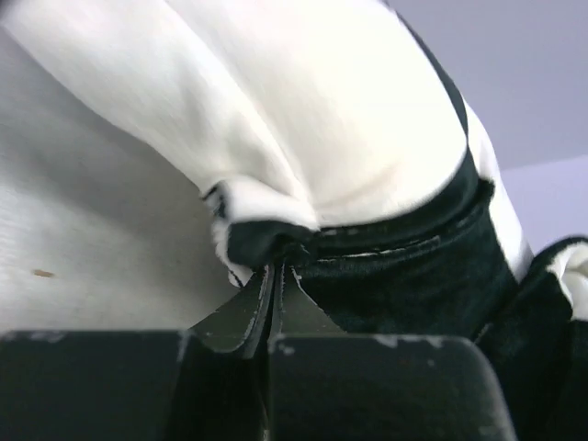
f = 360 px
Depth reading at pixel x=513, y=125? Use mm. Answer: 645 millimetres
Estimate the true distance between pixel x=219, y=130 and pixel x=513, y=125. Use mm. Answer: 679 millimetres
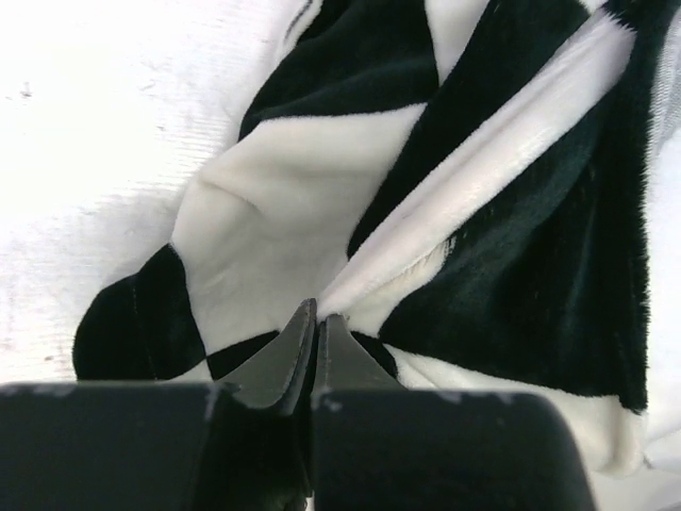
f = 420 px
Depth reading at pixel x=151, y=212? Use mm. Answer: 247 millimetres
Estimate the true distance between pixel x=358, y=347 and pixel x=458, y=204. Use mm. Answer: 67 millimetres
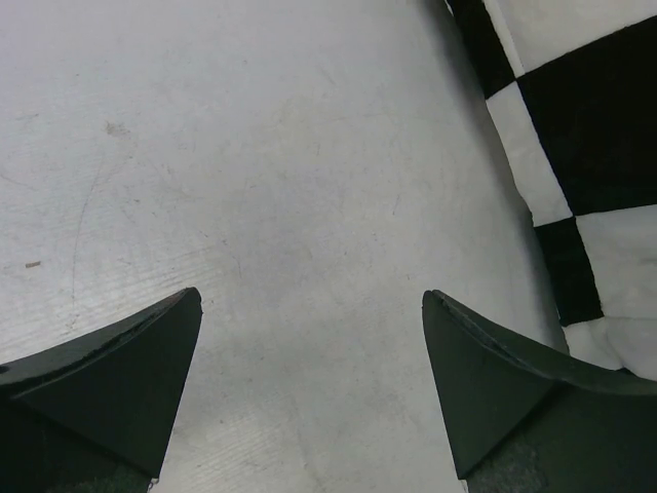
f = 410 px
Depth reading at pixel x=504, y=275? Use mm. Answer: 450 millimetres
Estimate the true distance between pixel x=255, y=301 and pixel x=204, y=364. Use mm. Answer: 67 millimetres
